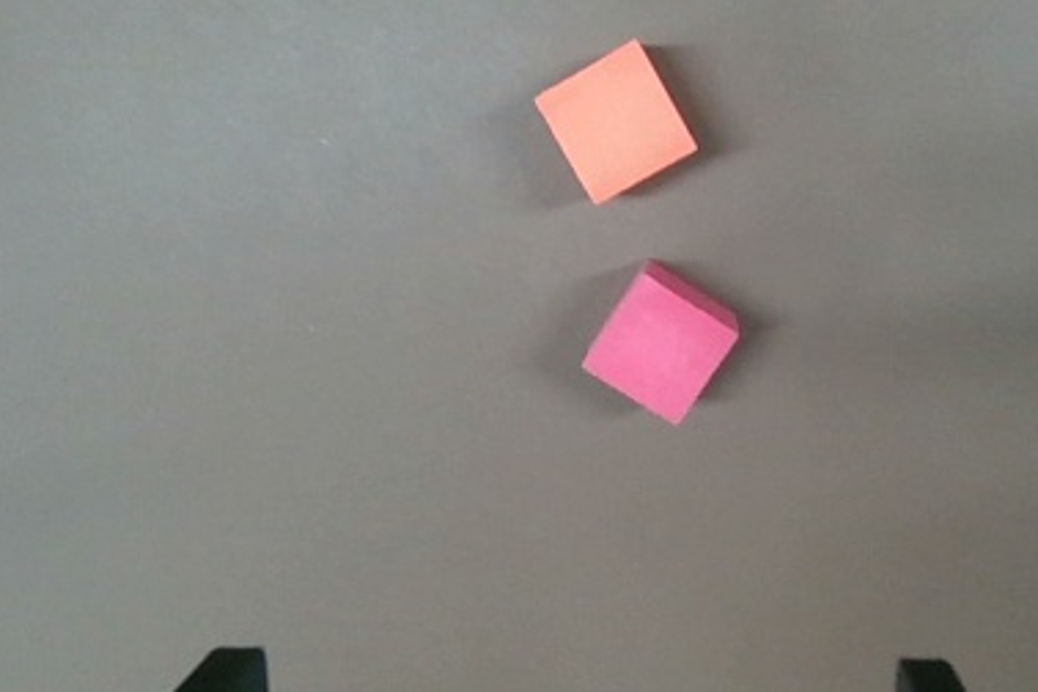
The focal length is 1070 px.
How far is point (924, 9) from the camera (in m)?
0.572
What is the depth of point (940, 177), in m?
0.589
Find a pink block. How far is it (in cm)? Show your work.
Position in the image: (663, 341)
Edge pixels: (630, 396), (698, 289)
Size in pixels = √((698 − 630)² + (396 − 289)²) = 127 px
True size ≈ 6.6 cm
Distance = focal length × true size ÷ size in pixels = 1070 × 6.6 ÷ 127 = 55.6 cm
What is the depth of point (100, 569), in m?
0.651
